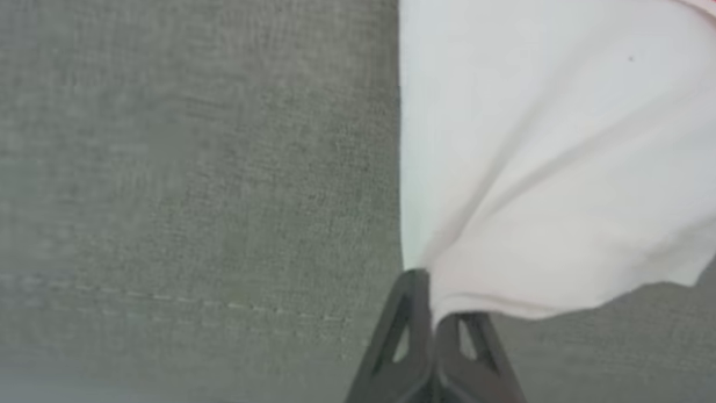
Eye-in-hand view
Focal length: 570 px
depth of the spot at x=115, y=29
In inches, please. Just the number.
6.7
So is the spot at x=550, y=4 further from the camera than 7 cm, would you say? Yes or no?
Yes.
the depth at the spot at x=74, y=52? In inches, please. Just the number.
6.7
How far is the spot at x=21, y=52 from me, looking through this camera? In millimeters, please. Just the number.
169
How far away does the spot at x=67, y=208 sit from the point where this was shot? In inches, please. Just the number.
7.0
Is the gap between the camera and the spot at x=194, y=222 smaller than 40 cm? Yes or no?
Yes.
